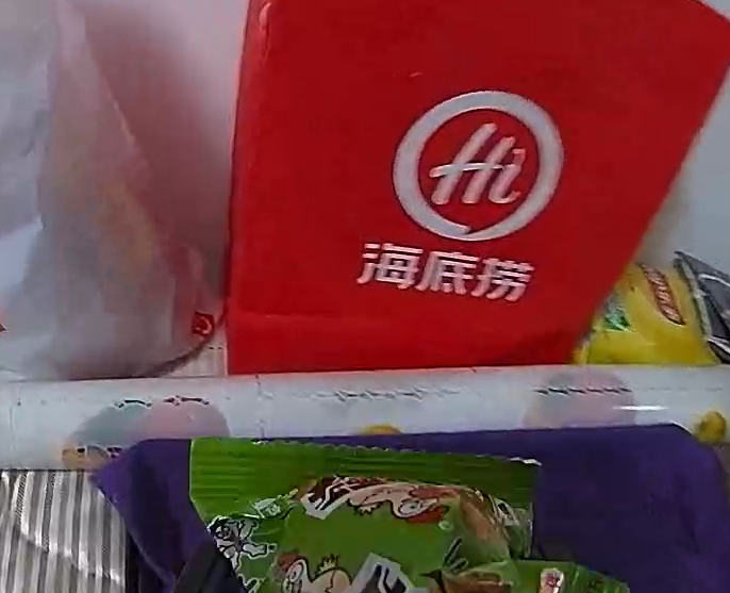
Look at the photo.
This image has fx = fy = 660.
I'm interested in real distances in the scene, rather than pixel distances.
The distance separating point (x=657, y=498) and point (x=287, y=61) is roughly 320 mm.
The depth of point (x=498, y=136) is 306 mm.
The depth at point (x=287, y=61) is 267 mm.
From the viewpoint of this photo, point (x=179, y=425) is 296 mm away.
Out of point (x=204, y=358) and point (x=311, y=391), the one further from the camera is point (x=204, y=358).
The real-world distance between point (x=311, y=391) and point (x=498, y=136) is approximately 156 mm.
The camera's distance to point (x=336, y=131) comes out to 294 mm.
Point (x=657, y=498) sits 358 mm from the camera.
